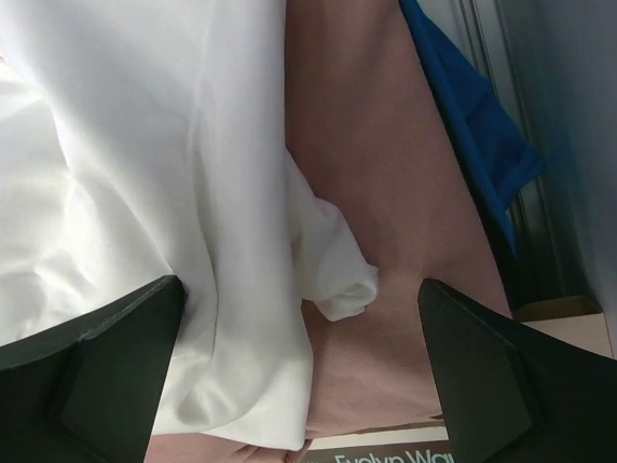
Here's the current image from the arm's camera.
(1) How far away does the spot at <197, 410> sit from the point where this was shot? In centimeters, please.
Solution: about 15.0 centimeters
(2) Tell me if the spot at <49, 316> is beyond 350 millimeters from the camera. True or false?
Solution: false
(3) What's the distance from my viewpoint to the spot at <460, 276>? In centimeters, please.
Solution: about 14.1 centimeters
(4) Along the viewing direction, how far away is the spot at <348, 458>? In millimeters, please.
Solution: about 199 millimeters
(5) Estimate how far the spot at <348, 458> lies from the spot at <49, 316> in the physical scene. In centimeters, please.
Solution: about 14.6 centimeters
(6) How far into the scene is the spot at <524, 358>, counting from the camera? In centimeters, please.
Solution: about 7.8 centimeters
